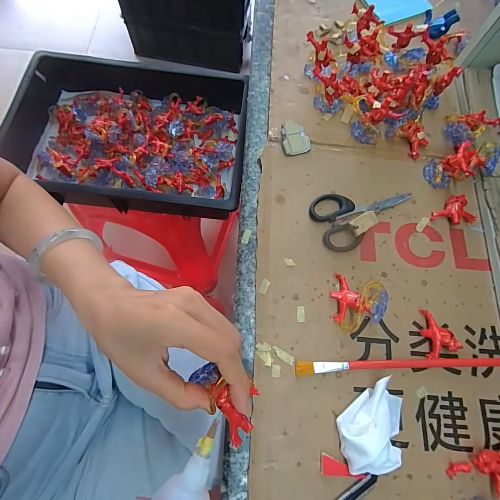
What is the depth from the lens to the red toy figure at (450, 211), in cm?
34.1
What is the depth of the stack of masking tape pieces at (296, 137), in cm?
36.3
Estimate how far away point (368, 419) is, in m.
0.241
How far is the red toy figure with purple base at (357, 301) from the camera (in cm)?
29.4
